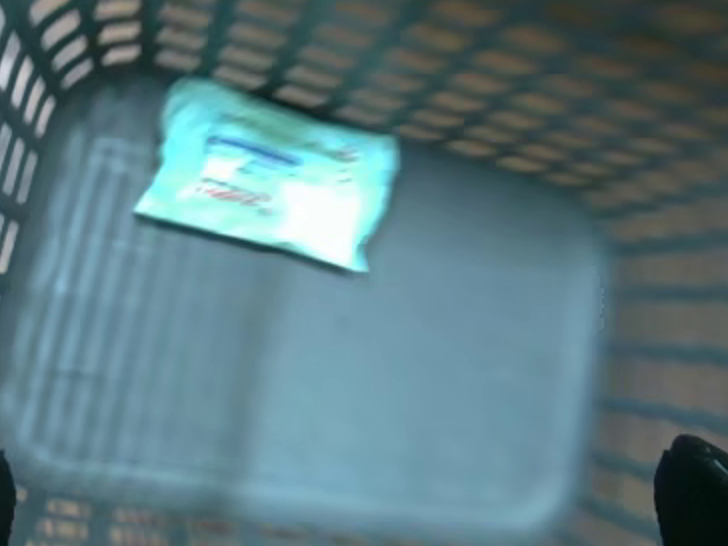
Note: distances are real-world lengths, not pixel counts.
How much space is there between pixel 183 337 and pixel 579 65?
241 mm

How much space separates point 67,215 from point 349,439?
19.8 cm

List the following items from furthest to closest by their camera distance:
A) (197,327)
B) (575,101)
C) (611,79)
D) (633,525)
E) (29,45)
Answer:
(633,525), (197,327), (575,101), (611,79), (29,45)

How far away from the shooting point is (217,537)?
13.40 inches

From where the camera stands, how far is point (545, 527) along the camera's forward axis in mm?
407

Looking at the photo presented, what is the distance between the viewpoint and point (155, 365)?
345 mm

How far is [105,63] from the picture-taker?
32.7 centimetres

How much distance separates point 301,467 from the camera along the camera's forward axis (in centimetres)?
36.6

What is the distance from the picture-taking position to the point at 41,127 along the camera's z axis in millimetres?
307

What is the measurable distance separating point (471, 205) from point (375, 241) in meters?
0.069

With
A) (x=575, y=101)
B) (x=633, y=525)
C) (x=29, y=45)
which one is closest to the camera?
(x=29, y=45)

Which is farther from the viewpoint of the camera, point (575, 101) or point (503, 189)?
point (503, 189)

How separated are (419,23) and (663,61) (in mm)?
107

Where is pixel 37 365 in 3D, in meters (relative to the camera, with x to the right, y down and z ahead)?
(-0.167, 0.047, 0.325)

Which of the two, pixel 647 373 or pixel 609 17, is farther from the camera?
pixel 647 373

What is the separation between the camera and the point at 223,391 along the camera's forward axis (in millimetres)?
356

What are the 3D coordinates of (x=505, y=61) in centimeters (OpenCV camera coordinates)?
(6.4, -9.8, 29.6)

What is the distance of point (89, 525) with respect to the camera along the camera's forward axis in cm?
31.4

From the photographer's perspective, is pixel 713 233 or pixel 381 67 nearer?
pixel 381 67

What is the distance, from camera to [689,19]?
9.91 inches

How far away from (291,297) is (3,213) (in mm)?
155

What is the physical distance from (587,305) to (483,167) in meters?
0.115

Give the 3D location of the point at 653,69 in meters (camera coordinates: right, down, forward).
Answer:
(0.128, -0.091, 0.288)
